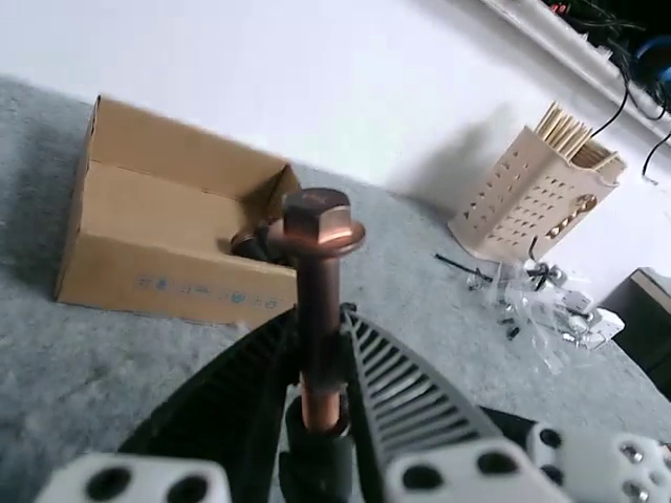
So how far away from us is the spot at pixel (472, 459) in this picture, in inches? 3.0 in.
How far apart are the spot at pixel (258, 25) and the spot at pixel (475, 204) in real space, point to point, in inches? I get 13.6 in.
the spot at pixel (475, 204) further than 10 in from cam Yes
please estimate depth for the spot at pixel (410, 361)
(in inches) Roughly 4.3 in from the viewpoint.
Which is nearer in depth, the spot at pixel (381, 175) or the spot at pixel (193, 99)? The spot at pixel (193, 99), I think.
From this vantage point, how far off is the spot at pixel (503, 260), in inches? 24.8 in from the camera.
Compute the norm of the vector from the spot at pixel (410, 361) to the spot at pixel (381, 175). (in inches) About 20.0 in.
